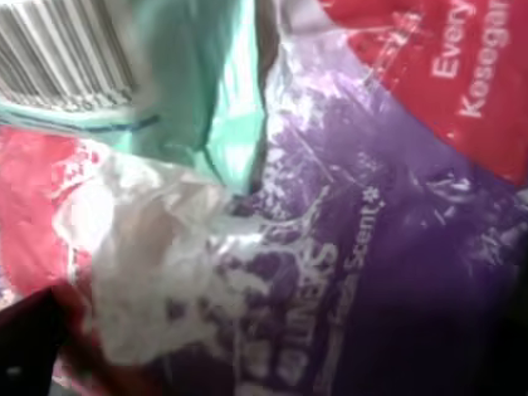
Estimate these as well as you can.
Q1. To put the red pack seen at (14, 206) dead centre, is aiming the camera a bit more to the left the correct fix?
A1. Yes

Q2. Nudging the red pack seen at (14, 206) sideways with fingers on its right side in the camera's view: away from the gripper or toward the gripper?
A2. Away from the gripper

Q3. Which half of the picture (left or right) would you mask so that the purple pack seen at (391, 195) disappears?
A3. Right

